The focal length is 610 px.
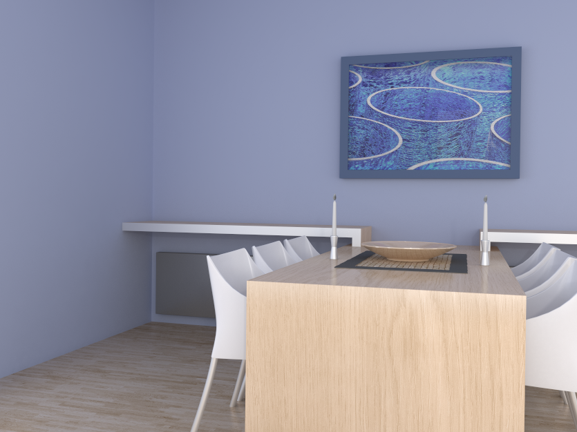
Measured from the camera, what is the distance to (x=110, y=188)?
4473 millimetres

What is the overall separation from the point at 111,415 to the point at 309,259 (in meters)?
1.22

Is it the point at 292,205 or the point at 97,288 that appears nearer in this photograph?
the point at 97,288

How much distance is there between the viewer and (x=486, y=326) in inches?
83.3

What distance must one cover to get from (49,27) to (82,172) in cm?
96

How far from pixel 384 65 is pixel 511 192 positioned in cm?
128

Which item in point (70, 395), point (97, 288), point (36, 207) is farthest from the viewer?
point (97, 288)

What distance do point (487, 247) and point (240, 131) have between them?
95.0 inches

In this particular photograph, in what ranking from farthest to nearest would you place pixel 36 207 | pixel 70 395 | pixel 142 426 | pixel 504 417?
pixel 36 207 > pixel 70 395 > pixel 142 426 > pixel 504 417

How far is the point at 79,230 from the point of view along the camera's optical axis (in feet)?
13.5

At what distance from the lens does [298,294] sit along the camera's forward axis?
230 centimetres

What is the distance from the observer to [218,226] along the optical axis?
14.5 ft

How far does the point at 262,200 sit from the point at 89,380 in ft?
6.37

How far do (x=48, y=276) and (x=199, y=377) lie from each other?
1172 mm

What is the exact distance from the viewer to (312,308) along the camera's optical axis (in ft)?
7.51

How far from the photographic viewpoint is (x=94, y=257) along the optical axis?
169 inches

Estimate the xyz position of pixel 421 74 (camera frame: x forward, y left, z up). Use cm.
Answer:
(437, -95, 101)

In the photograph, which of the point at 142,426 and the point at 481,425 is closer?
the point at 481,425

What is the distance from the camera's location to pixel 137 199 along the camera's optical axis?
4840 mm

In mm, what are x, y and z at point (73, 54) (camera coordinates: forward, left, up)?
(4022, 1423, 1068)

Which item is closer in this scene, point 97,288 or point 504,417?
point 504,417

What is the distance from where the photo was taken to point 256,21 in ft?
15.7

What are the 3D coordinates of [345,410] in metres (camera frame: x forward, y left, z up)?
(2.26, -0.21, -0.71)
